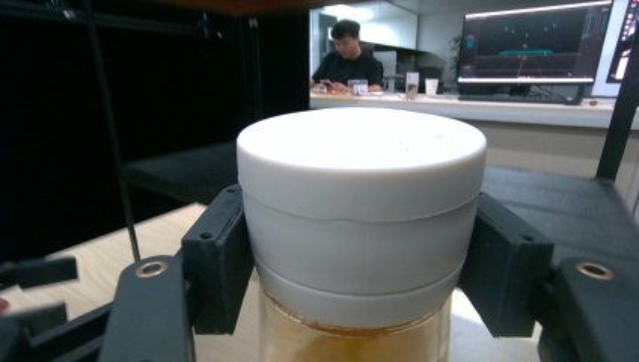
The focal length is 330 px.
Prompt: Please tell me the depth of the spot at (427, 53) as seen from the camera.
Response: It's 177.4 in away.

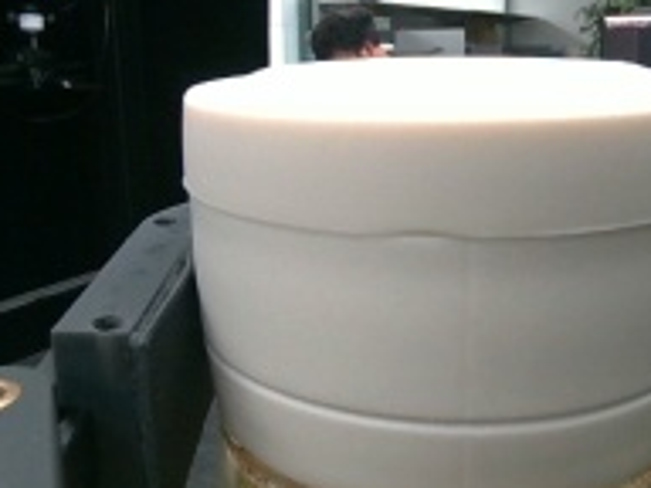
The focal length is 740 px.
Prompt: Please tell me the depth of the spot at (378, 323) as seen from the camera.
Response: It's 2.6 in away.

